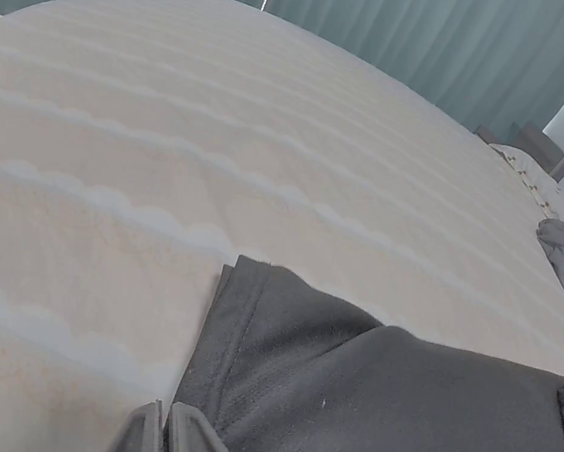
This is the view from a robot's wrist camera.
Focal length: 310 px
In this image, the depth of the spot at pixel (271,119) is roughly 32 cm.
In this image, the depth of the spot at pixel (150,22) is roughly 42 cm.
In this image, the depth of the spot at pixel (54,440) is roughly 7 cm.
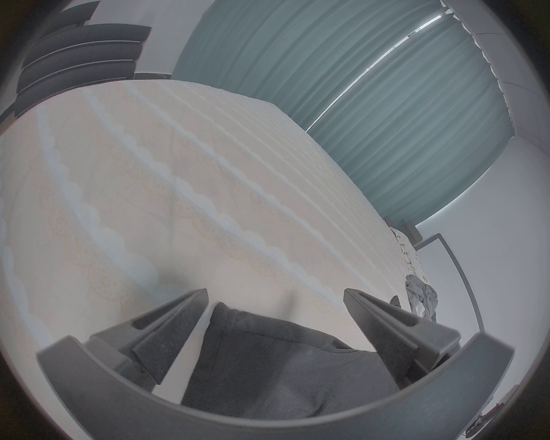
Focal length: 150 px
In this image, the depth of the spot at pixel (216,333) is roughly 8 cm.
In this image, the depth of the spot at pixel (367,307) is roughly 6 cm.
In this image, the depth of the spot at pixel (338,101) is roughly 95 cm.
